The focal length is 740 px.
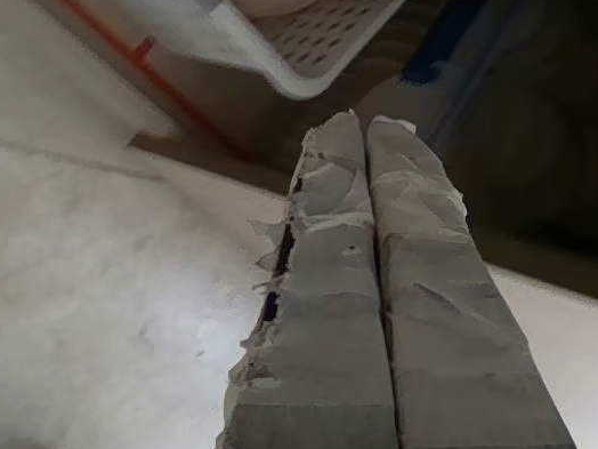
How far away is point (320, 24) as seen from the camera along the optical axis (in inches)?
19.84

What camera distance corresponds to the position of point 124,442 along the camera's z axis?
29.22 inches

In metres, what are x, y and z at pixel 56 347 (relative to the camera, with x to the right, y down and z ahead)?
(-0.223, 0.112, 0.683)

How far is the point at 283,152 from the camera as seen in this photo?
62.7cm

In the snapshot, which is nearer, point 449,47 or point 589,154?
point 449,47

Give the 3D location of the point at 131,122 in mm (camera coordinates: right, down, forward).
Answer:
(-136, -83, 599)

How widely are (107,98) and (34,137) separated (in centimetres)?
9.7

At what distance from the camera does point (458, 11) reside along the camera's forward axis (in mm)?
512

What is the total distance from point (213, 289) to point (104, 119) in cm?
20.9

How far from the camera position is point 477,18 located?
1.659ft

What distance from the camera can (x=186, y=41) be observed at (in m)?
0.529

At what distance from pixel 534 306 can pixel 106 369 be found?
1.685 ft

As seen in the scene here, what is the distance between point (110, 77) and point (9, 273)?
0.211 m

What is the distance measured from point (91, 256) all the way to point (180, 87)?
0.622ft

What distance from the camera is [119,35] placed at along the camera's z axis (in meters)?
0.552

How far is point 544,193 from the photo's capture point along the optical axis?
0.586 m

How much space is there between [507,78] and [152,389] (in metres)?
0.457

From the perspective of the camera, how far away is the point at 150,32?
56.4 cm

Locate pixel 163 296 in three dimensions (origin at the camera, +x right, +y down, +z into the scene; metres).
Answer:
(-0.133, 0.070, 0.733)
